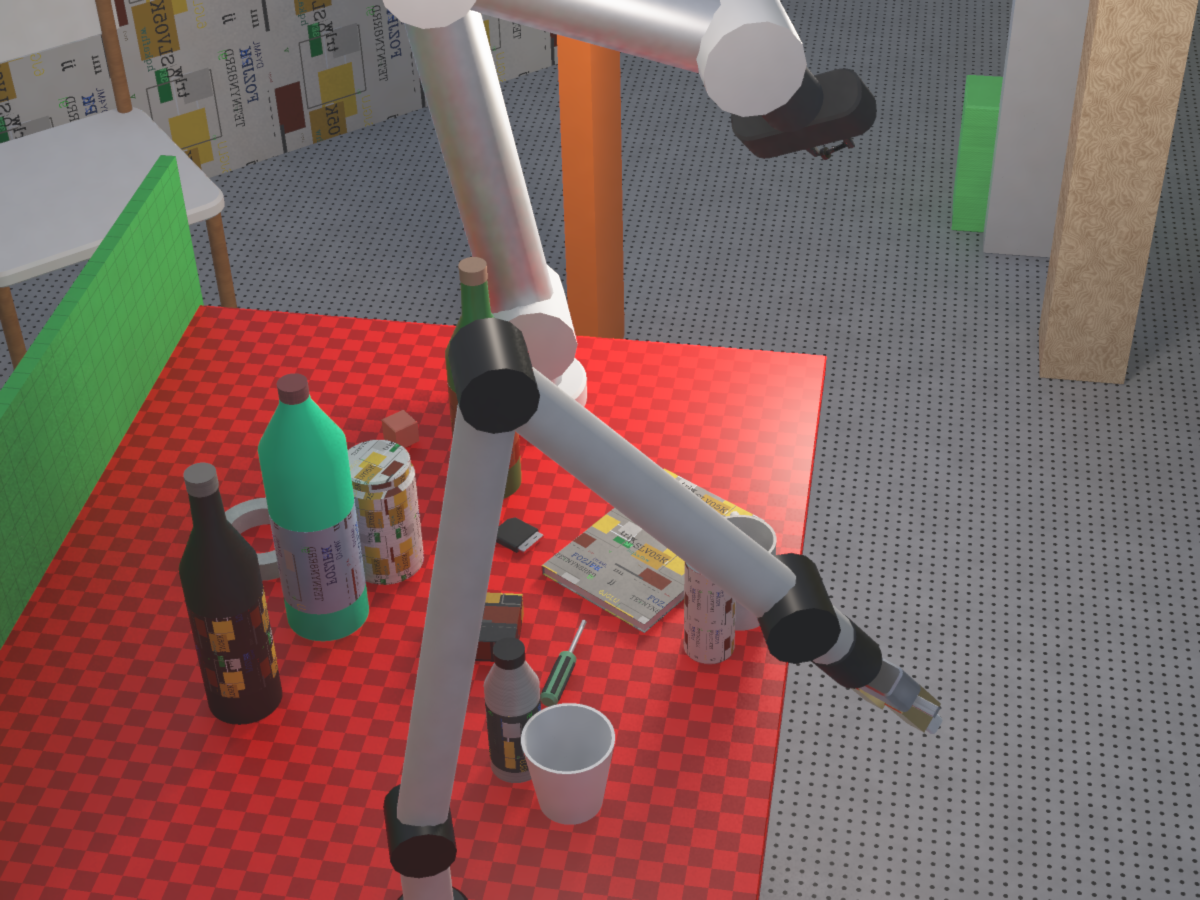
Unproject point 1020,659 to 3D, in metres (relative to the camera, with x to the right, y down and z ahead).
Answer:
(0.666, 0.332, 2.976)

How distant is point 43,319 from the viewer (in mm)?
3763

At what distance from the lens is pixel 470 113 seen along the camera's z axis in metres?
2.005

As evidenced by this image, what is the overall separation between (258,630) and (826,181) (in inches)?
99.53

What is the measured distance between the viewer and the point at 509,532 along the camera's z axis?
2.106m

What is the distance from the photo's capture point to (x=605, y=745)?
1.789m

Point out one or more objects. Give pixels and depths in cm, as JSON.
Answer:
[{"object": "bottle", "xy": [510, 708], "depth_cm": 176.9}]

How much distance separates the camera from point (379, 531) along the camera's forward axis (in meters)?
2.001

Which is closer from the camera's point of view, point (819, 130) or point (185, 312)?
point (819, 130)

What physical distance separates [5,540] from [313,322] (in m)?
0.591

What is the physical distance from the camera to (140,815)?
1.815 meters

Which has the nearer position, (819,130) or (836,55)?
(819,130)

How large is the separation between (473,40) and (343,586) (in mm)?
586

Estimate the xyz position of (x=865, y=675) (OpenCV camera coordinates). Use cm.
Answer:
(20.9, 17.8, 148.3)

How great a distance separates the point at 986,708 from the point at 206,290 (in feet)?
6.003

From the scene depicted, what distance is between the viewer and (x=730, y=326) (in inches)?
145.39

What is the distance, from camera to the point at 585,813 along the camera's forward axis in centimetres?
178.6
